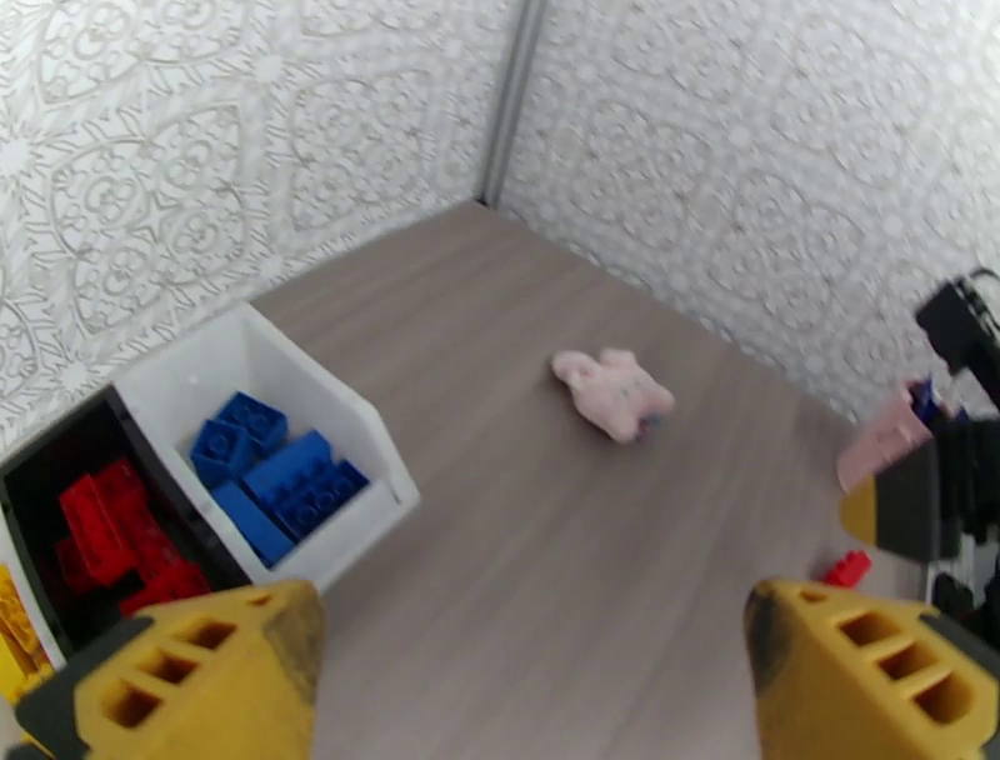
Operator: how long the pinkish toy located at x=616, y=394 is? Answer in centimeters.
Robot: 9.2 cm
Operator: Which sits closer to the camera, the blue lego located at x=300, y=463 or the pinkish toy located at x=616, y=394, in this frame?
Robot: The blue lego
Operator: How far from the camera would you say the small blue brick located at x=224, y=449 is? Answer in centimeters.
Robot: 28.5 cm
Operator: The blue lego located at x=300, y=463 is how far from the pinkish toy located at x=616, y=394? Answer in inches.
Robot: 9.6 in
